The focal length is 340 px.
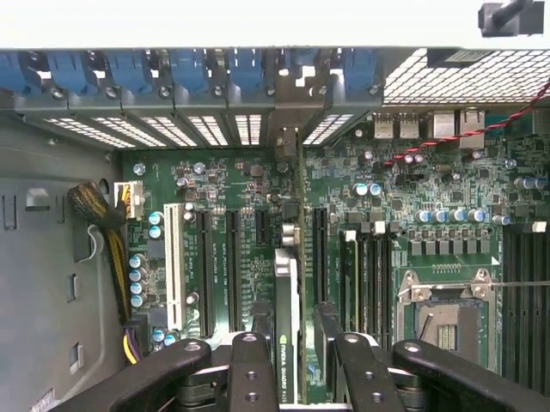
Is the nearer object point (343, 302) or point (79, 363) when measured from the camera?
point (79, 363)

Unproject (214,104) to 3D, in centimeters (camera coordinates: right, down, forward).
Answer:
(-2.3, -4.1, 13.1)

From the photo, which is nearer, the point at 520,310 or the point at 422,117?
the point at 422,117

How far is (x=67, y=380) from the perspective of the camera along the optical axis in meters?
0.17

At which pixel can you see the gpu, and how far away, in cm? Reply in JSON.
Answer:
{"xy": [287, 325], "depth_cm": 17.4}

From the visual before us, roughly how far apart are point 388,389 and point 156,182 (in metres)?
0.20

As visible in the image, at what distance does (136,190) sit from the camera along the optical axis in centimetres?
22.1

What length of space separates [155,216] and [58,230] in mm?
68

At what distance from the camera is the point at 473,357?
25.1 centimetres

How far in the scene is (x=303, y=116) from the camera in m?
0.15

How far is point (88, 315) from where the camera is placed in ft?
0.65

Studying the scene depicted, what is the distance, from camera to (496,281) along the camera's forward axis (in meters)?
0.25

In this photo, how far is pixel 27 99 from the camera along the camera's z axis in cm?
12.7

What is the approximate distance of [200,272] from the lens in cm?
23.8

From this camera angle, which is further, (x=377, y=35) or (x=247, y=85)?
(x=247, y=85)

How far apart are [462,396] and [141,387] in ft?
0.26

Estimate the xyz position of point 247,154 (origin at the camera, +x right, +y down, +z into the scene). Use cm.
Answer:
(-1.9, -3.9, 23.9)

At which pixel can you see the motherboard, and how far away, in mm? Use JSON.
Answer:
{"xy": [430, 198], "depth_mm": 248}

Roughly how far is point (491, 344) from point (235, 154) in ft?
0.78
